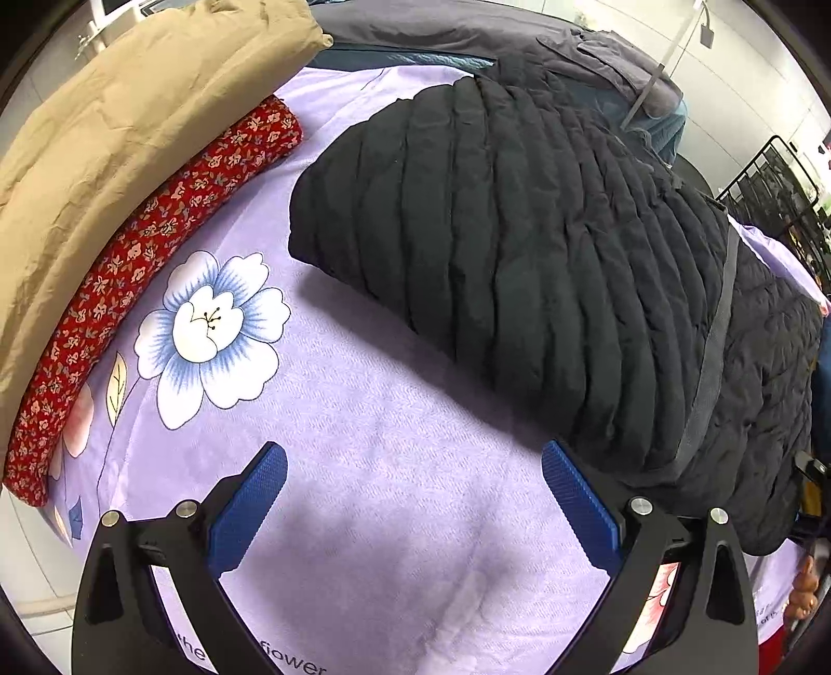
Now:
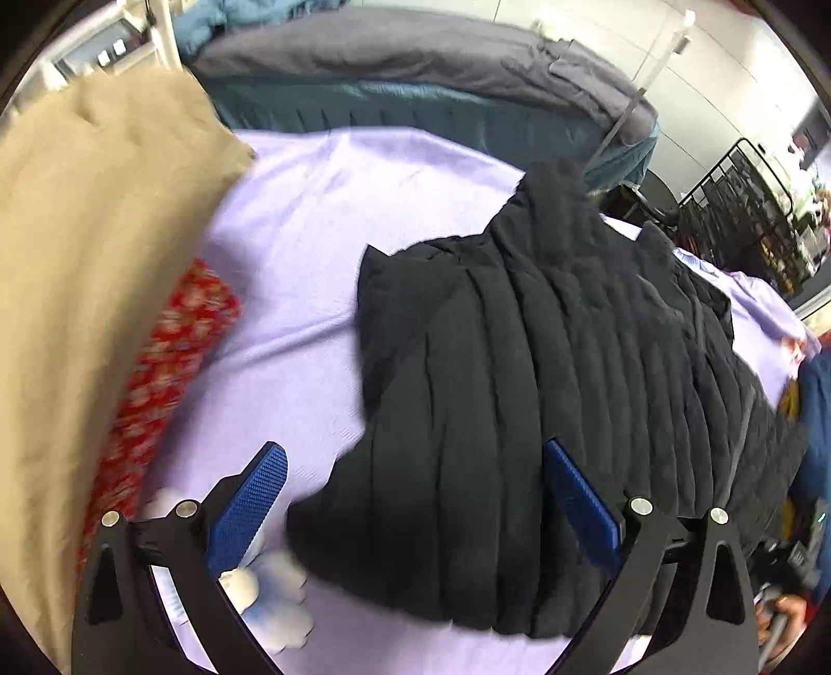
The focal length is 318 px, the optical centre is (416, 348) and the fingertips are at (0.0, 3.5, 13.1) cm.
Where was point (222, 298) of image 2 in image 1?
[292, 123]
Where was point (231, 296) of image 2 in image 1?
[298, 126]
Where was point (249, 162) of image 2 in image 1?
[325, 39]
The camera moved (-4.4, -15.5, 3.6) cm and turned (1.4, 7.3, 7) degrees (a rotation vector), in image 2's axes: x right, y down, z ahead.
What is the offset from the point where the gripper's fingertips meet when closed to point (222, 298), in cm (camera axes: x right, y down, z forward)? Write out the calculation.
Same point in image 1: (292, 123)
Lens distortion: too large to triangulate
Depth by eye ~ 17.4 cm
Right of the camera ~ -12.5 cm
Down from the camera ~ -3.2 cm
Offset = (right, down, depth) - fingertips = (-12.5, -3.2, 17.4) - (0.0, 3.5, 13.1) = (-12.5, -6.7, 4.3) cm
Would the fingertips close on that exact spot? no
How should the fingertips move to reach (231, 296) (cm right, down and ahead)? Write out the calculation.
Same point in image 1: (298, 126)
Lens distortion: too large to triangulate
Depth by eye ~ 18.3 cm
Right of the camera ~ -12.3 cm
Down from the camera ~ -3.5 cm
Offset = (right, down, depth) - fingertips = (-12.3, -3.5, 18.3) - (0.0, 3.5, 13.1) = (-12.3, -7.0, 5.2) cm
Would the fingertips close on that exact spot? no
